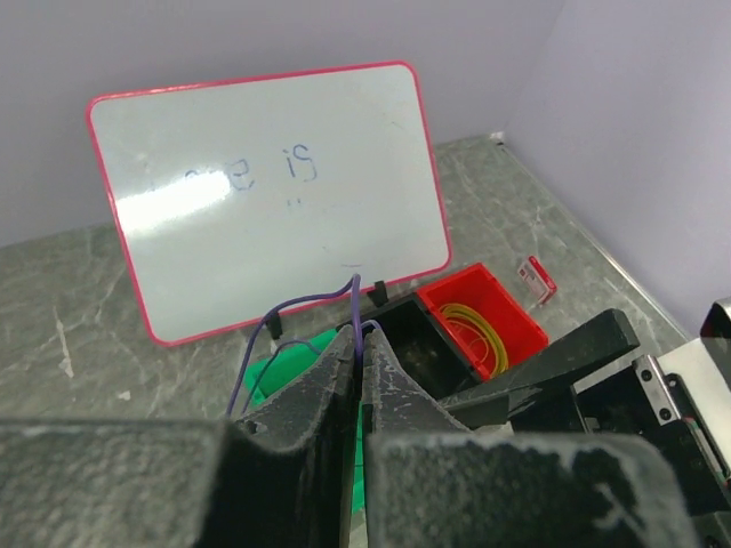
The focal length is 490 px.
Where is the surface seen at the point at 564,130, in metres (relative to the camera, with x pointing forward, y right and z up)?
(0.927, 0.381, 0.274)

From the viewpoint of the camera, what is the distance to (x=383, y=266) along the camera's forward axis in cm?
68.7

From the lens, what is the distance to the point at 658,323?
0.790 meters

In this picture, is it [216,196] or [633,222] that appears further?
[633,222]

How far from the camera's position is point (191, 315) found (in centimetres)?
60.7

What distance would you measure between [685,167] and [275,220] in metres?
0.637

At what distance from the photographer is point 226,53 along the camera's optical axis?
62.0cm

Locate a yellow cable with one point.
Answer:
(475,331)

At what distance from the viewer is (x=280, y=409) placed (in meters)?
0.085

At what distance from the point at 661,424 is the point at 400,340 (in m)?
0.454

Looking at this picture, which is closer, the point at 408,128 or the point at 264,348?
the point at 264,348

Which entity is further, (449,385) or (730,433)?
(449,385)

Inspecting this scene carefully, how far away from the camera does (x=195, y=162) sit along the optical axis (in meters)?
0.600

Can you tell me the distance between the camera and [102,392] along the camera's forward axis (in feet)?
1.867

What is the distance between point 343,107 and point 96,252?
38.7 cm

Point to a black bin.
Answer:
(430,344)

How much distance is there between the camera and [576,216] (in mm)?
961

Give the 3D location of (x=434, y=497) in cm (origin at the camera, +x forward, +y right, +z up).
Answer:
(3.1, 0.4, -1.4)

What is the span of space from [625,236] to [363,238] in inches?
20.54
